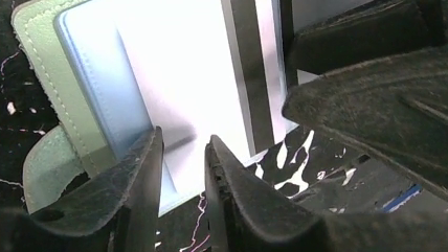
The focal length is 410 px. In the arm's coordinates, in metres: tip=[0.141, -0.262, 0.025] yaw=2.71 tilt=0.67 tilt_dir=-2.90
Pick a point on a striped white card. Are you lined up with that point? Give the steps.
Striped white card: pixel (173, 68)
Spot straight below the gripper: (172, 134)
Gap right in the image ≈ 0.001 m
Gap up in the image ≈ 0.027 m
Image right, in the arm's axes = (cos(yaw), sin(yaw)) = (cos(2.71), sin(2.71)) = (-0.908, 0.418)
Image up, in the arm's axes = (-sin(yaw), cos(yaw)) = (-0.418, -0.908)
Move = gap right × image right + gap up × image up = 0.001 × (-0.908, 0.418) + 0.027 × (-0.418, -0.908) = (-0.012, -0.024) m
New position = tip + move = (0.141, -0.262) + (-0.012, -0.024) = (0.129, -0.286) m
Length of the move = √((-0.012)² + (-0.024)²) = 0.027 m
Lined up (within 0.02 m)? 0.027 ≥ 0.02, so no
